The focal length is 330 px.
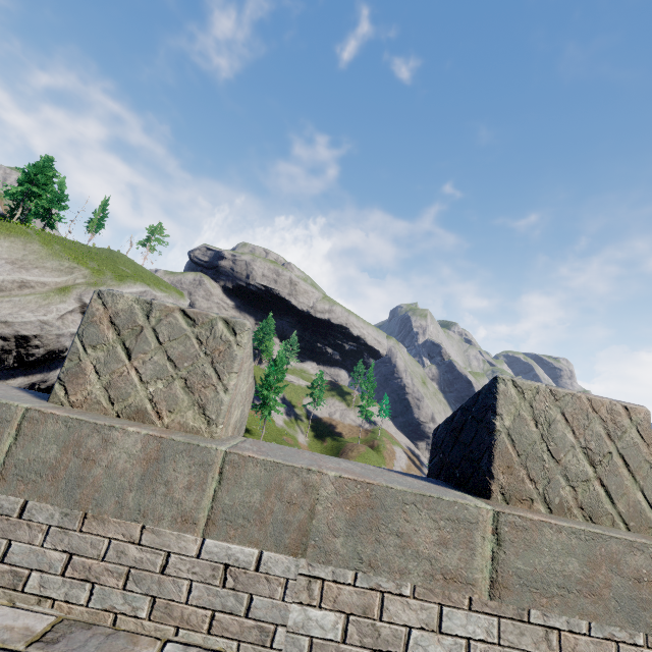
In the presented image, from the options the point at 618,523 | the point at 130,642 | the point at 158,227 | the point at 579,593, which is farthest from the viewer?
the point at 158,227

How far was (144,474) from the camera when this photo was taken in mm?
2111

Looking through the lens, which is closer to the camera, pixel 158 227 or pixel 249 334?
pixel 249 334

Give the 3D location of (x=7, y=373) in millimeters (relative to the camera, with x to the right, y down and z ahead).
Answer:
(-29297, 4359, 30000)

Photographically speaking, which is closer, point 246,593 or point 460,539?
point 246,593

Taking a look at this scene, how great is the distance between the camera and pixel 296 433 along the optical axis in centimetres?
6412

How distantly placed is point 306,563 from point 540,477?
188 cm

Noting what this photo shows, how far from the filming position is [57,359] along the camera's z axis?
32500 millimetres

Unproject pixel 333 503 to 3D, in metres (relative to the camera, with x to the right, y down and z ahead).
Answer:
(0.05, 1.16, 2.13)

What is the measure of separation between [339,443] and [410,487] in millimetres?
66194

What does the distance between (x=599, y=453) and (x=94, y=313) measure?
4264 millimetres

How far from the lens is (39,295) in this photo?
30.5 m

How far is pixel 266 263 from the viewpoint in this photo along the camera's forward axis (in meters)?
78.2

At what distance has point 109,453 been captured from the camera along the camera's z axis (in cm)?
213

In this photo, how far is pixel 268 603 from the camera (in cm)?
198

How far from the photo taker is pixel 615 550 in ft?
7.15

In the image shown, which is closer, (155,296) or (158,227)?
(155,296)

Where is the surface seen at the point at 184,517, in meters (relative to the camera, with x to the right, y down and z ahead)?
(-0.90, 1.21, 2.07)

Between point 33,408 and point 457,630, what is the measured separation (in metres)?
3.07

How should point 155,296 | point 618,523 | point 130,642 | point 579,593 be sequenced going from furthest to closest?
point 155,296 → point 618,523 → point 579,593 → point 130,642

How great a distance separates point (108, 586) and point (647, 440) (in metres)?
4.04

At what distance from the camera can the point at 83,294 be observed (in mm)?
32969

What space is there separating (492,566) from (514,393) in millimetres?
1248
